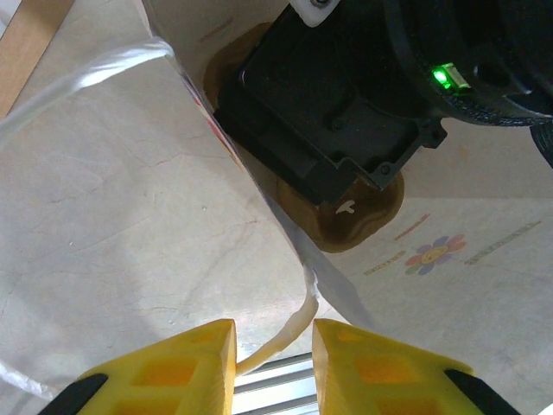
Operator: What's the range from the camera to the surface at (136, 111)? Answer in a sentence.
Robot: The surface at (136, 111) has a depth from the camera of 33.8cm.
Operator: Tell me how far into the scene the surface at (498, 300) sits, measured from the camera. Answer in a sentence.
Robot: The distance from the camera to the surface at (498, 300) is 35.7cm.
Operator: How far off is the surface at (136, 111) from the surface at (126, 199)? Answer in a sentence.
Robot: The surface at (126, 199) and the surface at (136, 111) are 8.9cm apart.
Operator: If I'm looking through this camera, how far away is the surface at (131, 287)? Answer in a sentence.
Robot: From where the picture was taken, the surface at (131, 287) is about 34.6cm away.
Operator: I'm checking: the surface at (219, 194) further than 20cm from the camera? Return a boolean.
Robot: True
